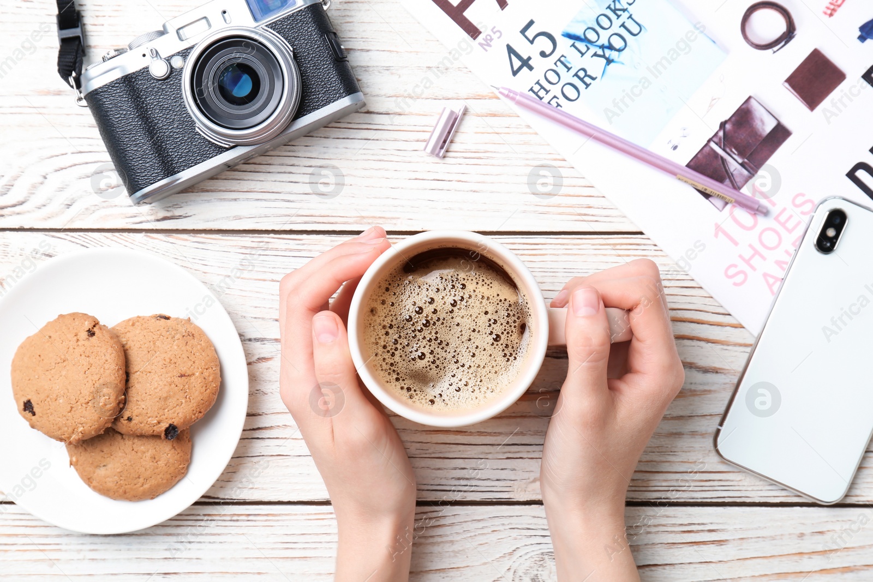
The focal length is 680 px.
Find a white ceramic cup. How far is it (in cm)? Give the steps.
Position in the image: (526, 285)
Edge pixels: (348, 324), (628, 324)
Size in the image = 628 - 348 = 280 px
Actual size ≈ 11.2 cm
Depth = focal length × actual size / size in the image = 680 × 11.2 / 280 = 27.2 cm
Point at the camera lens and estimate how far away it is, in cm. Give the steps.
Position in the image: (242, 85)
Edge pixels: (222, 145), (259, 30)
Size in the image = √((259 - 222)² + (145 - 30)²) = 121 px
Actual size ≈ 5.9 cm
Depth = focal length × actual size / size in the image = 680 × 5.9 / 121 = 33.2 cm
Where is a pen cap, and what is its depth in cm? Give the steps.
Position in the image: (443, 131)
Edge pixels: (430, 154), (462, 105)
Size in the image = √((462 - 430)² + (154 - 105)²) = 59 px
Actual size ≈ 3.1 cm
Depth = focal length × actual size / size in the image = 680 × 3.1 / 59 = 35.7 cm
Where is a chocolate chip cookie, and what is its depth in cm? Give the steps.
Position in the image: (70, 378)
Edge pixels: (59, 440), (81, 313)
Size in the image = √((81 - 59)² + (440 - 313)²) = 129 px
Actual size ≈ 6.2 cm
Depth = focal length × actual size / size in the image = 680 × 6.2 / 129 = 32.7 cm
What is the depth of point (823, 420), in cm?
36.3
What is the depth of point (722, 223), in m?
0.36
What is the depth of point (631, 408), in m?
0.31
